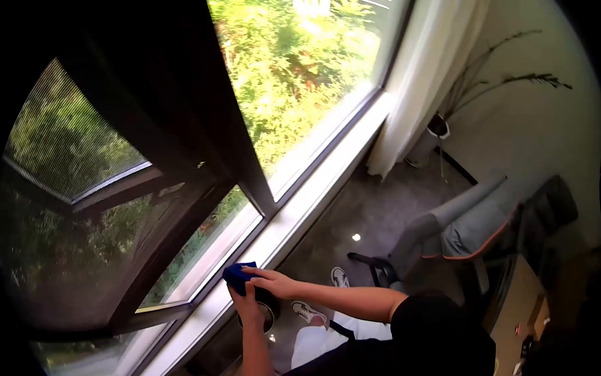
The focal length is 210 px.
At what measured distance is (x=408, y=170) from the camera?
1641mm

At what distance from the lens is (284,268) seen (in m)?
1.392

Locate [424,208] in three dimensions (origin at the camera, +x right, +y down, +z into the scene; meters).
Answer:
(1.013, 0.165, 1.459)

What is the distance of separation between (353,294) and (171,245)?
1.349ft

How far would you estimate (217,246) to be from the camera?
0.889 m

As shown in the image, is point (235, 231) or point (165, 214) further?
point (235, 231)

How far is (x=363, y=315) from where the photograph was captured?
15.53 inches

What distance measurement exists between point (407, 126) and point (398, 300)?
0.924 metres

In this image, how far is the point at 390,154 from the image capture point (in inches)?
50.73

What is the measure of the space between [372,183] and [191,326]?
1.631m

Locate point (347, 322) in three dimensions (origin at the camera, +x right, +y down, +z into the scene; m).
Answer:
(0.169, 0.486, 0.614)

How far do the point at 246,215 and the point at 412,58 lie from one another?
114.0 centimetres

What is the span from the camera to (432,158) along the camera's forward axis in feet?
5.189

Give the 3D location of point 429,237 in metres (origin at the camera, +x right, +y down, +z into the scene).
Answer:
(0.419, 0.160, 0.561)

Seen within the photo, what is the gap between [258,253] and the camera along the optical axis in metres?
0.841

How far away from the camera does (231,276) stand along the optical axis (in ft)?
1.494

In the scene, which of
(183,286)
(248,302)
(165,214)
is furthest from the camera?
(183,286)

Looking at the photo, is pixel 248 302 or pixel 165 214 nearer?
pixel 165 214

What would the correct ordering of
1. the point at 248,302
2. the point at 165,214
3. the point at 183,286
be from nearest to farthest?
the point at 165,214, the point at 248,302, the point at 183,286

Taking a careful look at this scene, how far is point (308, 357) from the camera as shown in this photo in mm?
526

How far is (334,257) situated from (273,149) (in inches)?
185.58

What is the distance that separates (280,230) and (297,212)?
0.112 metres
